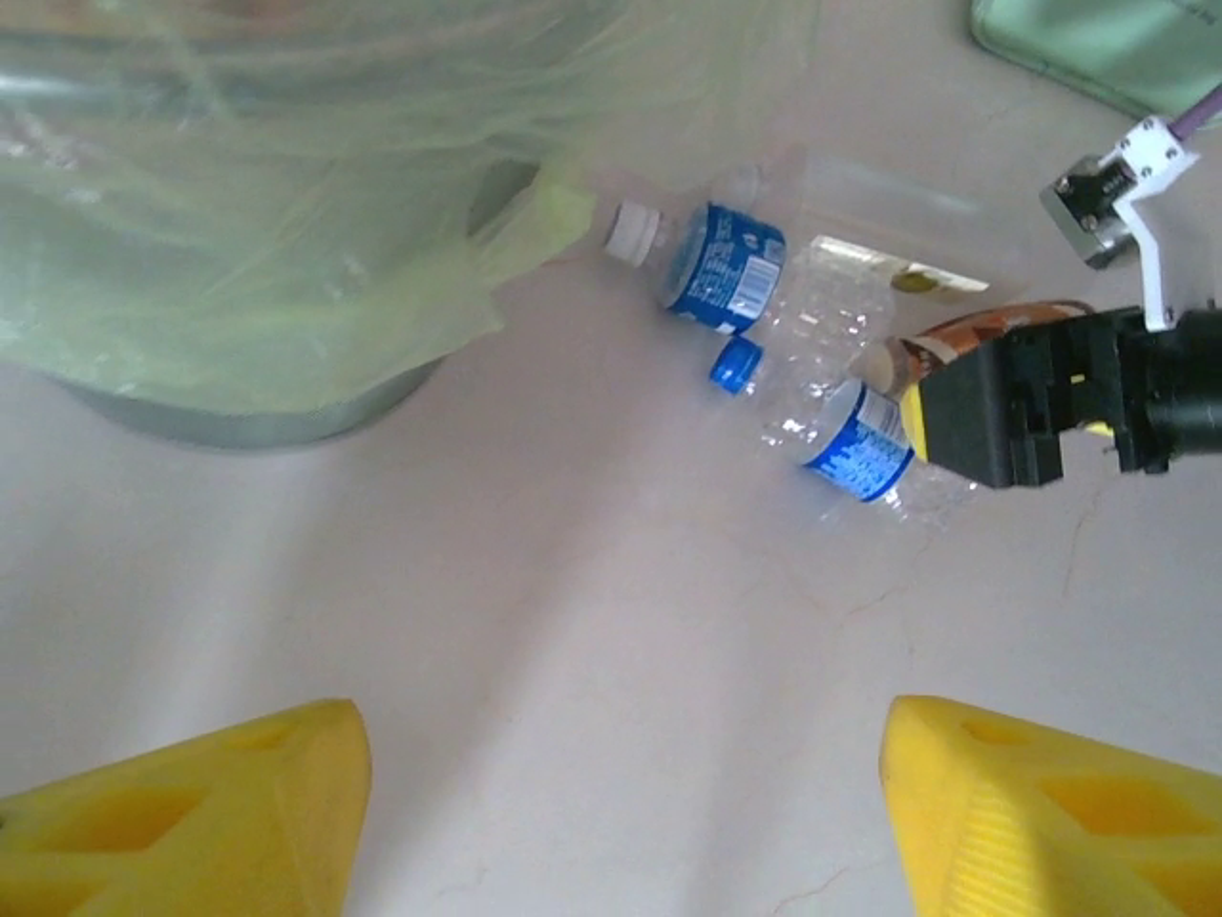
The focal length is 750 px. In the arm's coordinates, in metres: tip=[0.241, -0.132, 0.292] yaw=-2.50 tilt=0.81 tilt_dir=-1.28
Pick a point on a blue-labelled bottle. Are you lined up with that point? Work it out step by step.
Blue-labelled bottle: at (715, 262)
Where the gripper would land, going straight down: (421, 701)
Gap right in the picture: about 0.128 m
Gap up in the picture: about 0.215 m
Picture right, in the arm's axes = (cos(yaw), sin(yaw)) = (cos(-2.50), sin(-2.50)) = (-0.801, -0.598)
Picture up, in the arm's axes = (-sin(yaw), cos(yaw)) = (0.598, -0.801)
Move = gap right * picture right + gap up * picture up = 0.128 * (-0.801, -0.598) + 0.215 * (0.598, -0.801) = (0.026, -0.249) m
Goal = tip + move = (0.241, -0.132) + (0.026, -0.249) = (0.267, -0.381) m
Distance to move = sqrt(0.026^2 + (-0.249)^2) = 0.250 m
Lined up (within 0.02 m)? 0.250 >= 0.02, so no
